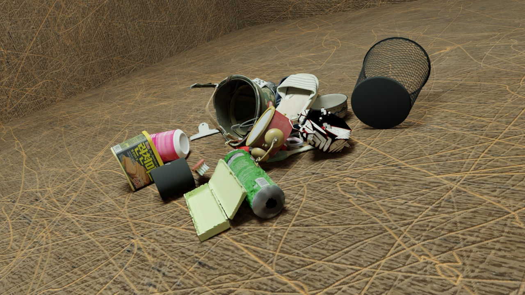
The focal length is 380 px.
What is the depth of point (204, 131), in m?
1.234
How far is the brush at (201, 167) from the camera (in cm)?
96.0
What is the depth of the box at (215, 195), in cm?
80.9
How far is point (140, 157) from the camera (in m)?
0.978
